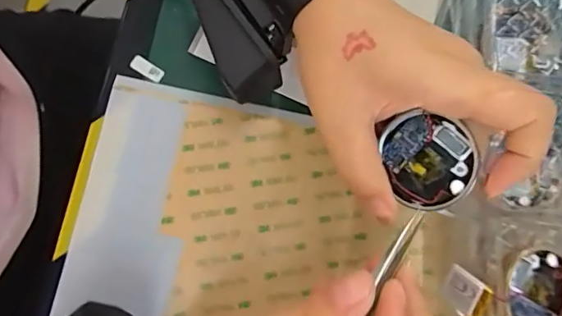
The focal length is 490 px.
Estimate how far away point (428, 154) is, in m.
0.209
